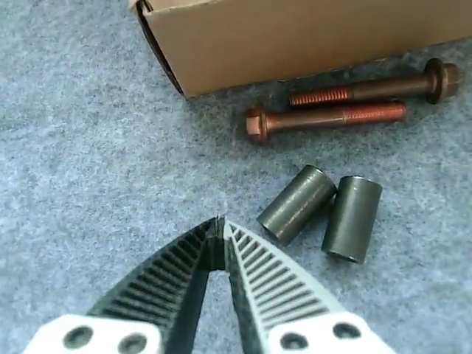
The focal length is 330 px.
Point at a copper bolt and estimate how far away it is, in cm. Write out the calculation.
Location: (262, 123)
Edges: (246, 126), (401, 119)
Apparent size = √((401 - 246)² + (126 - 119)²) = 155 px
Physical size ≈ 7.3 cm
Depth = focal length × physical size / apparent size = 330 × 7.3 / 155 = 15.5 cm
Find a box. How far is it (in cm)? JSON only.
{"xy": [212, 44], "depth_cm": 13.1}
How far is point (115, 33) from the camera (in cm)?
18.7
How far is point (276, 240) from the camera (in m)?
0.149
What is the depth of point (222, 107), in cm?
16.9
